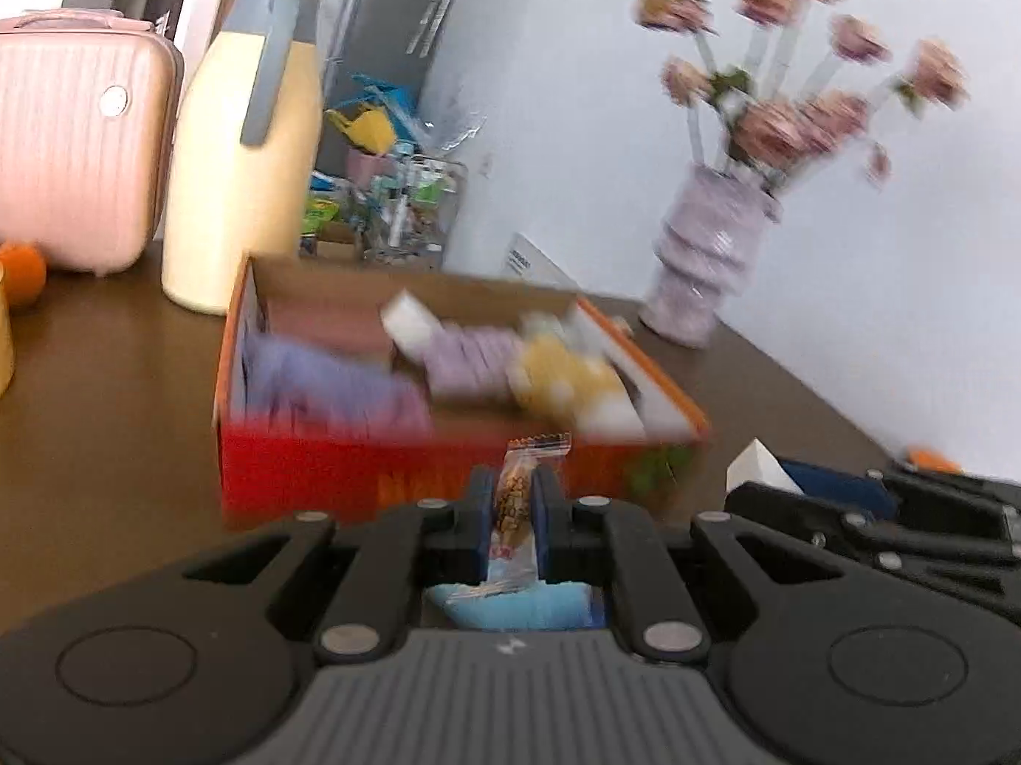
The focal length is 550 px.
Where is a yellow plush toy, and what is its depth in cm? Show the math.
Location: (556, 383)
Endpoints: (516, 361), (641, 421)
Span in pixels = sqrt((641 - 516)^2 + (421 - 361)^2) = 139 px
Actual span: about 10.9 cm
Depth = focal length * actual span / span in pixels = 550 * 10.9 / 139 = 43.1 cm
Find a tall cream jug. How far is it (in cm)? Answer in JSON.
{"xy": [249, 123], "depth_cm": 37.1}
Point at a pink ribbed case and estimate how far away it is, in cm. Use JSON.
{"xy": [80, 156], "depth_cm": 36.4}
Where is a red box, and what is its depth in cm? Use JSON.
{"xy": [273, 473], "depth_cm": 26.3}
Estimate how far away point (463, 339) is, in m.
0.450
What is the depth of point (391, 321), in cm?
45.5
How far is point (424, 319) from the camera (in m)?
0.461
